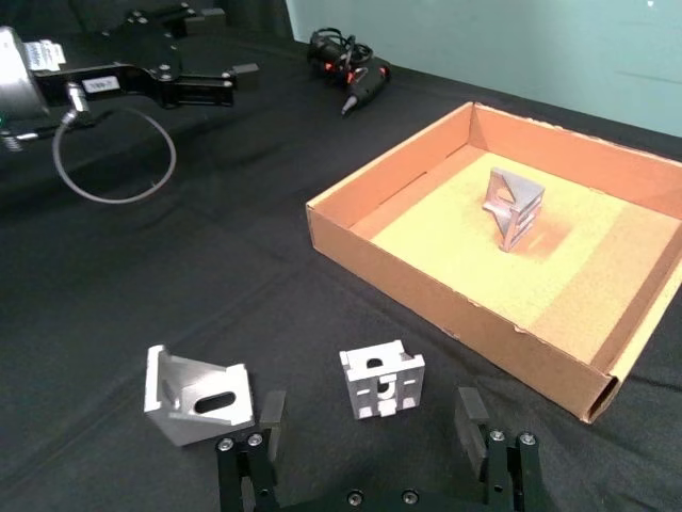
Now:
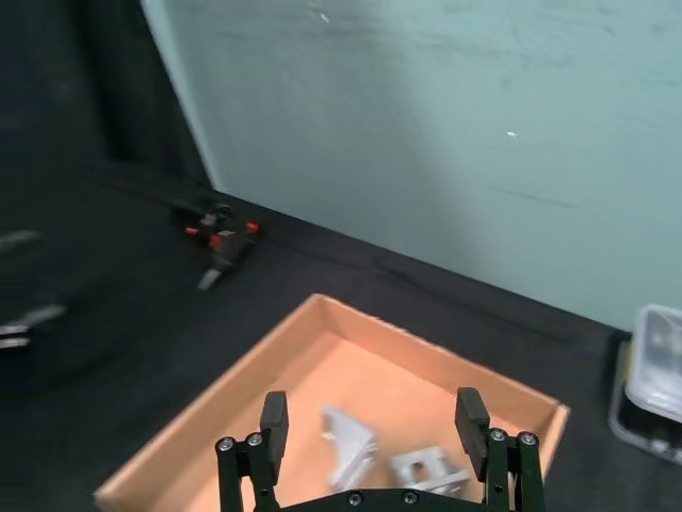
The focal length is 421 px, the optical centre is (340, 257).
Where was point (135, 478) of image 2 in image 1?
[331, 202]
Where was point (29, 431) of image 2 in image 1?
[211, 192]
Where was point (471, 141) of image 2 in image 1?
[599, 17]
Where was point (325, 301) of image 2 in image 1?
[476, 108]
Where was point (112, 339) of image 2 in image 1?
[266, 142]
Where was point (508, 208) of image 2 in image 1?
[625, 95]
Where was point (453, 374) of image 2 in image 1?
[606, 168]
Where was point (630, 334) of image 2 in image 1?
out of view
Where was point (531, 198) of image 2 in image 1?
[655, 82]
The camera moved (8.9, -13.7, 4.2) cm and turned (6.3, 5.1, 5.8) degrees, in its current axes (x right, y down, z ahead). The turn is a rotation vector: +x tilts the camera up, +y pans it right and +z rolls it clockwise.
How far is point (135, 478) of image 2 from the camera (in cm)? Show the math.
Same point in image 1: (331, 202)
Lens distortion: small
Corrected for the turn = (331, 202) rotated by (-6.3, -5.1, -5.8) degrees = (290, 251)
Shift in y = 251 − 478 = -227 px
Pixels from centre = 251 − 257 = -6 px
Depth = (focal length × move down − pixels from centre × move ahead) ÷ shift = (421 × (-13.7) − (-6) × 4.2) ÷ (-227) = (-5767.7 − (-25.2)) ÷ (-227) = -5742.5 ÷ (-227) = 25.3 cm
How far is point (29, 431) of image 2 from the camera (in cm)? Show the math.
Same point in image 1: (211, 192)
Lens distortion: small
Corrected for the turn = (211, 192) rotated by (-6.3, -5.1, -5.8) degrees = (166, 253)
Shift in y = 253 − 431 = -178 px
Pixels from centre = 253 − 257 = -4 px
Depth = (focal length × move down − pixels from centre × move ahead) ÷ shift = (421 × (-13.7) − (-4) × 4.2) ÷ (-178) = (-5767.7 − (-16.8)) ÷ (-178) = -5750.9 ÷ (-178) = 32.3 cm
